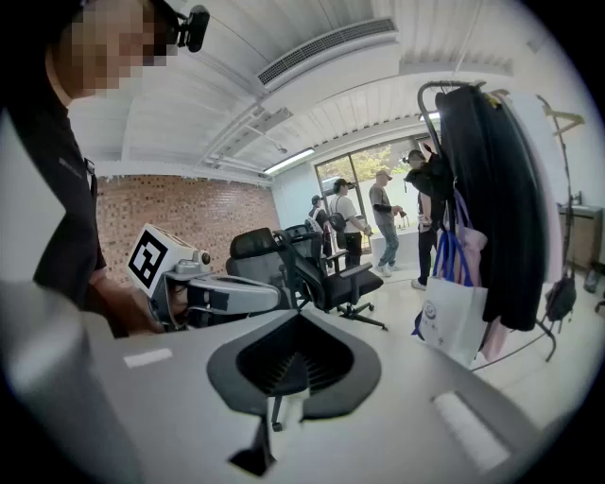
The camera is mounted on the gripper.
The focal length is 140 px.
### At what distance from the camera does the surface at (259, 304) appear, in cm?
14.7 cm

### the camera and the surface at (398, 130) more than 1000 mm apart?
Yes

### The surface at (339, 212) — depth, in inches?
65.5 in

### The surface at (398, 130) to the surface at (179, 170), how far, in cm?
419.2 cm

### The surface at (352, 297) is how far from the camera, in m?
0.935 m

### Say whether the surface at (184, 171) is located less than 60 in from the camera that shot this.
No

